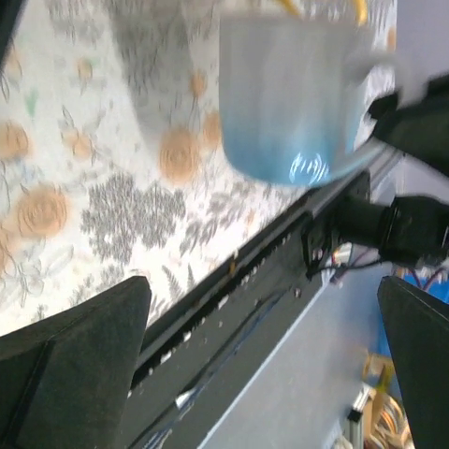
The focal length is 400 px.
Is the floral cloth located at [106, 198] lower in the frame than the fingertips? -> no
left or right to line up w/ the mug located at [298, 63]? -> right
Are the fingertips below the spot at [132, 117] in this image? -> yes
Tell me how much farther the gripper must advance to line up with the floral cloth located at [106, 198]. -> 9.2 cm
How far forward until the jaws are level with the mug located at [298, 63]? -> 10.9 cm
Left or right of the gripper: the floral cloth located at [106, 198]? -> left
